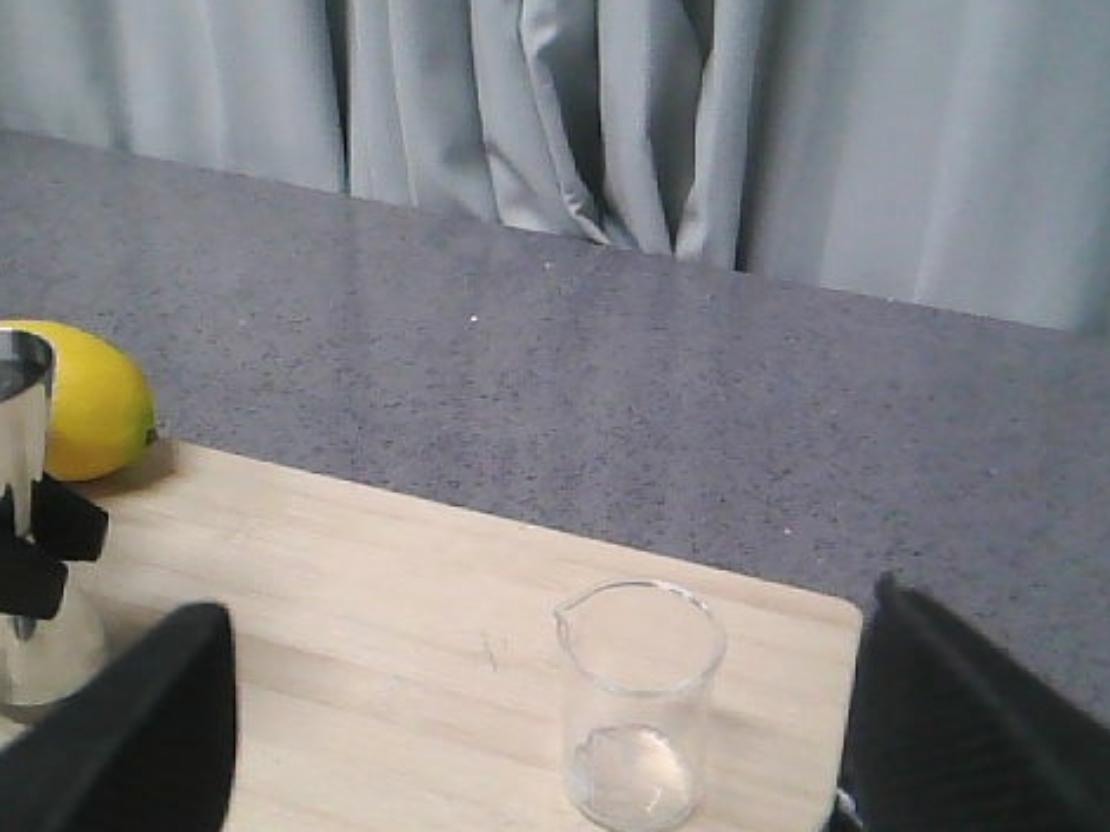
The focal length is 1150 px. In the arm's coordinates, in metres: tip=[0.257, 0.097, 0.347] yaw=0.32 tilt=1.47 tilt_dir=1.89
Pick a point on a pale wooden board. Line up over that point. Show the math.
Pale wooden board: at (401, 819)
Going straight down, the gripper lands: below the image
Offset right in the image ≈ -0.048 m
Offset up in the image ≈ 0.160 m
Image right, in the arm's axes = (cos(yaw), sin(yaw)) = (cos(0.32), sin(0.32)) = (0.949, 0.315)
Image up, in the arm's axes = (-sin(yaw), cos(yaw)) = (-0.315, 0.949)
Move = offset right · image right + offset up · image up = -0.048 · (0.949, 0.315) + 0.160 · (-0.315, 0.949) = (-0.096, 0.137) m
New position = tip + move = (0.257, 0.097) + (-0.096, 0.137) = (0.161, 0.234) m
Length of the move = √((-0.096)² + 0.137²) = 0.167 m
Lined up already (within 0.02 m)? 0.167 ≥ 0.02, so no
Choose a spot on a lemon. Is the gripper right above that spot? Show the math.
Lemon: at (102, 423)
Going straight down, the gripper lands: below the image
Offset right in the image ≈ -0.179 m
Offset up in the image ≈ 0.312 m
Image right, in the arm's axes = (cos(yaw), sin(yaw)) = (cos(0.32), sin(0.32)) = (0.949, 0.315)
Image up, in the arm's axes = (-sin(yaw), cos(yaw)) = (-0.315, 0.949)
Move = offset right · image right + offset up · image up = -0.179 · (0.949, 0.315) + 0.312 · (-0.315, 0.949) = (-0.268, 0.240) m
New position = tip + move = (0.257, 0.097) + (-0.268, 0.240) = (-0.011, 0.337) m
Length of the move = √((-0.268)² + 0.240²) = 0.360 m
Lined up (within 0.02 m)? 0.360 ≥ 0.02, so no
